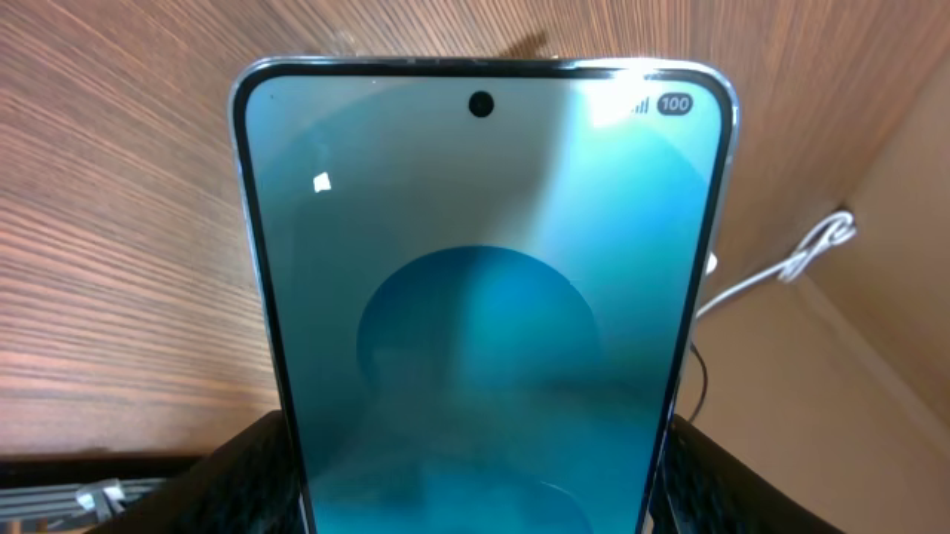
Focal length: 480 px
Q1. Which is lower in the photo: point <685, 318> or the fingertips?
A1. the fingertips

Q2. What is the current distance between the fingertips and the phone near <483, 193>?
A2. 5.1 centimetres

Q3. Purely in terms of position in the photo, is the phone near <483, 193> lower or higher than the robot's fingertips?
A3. higher

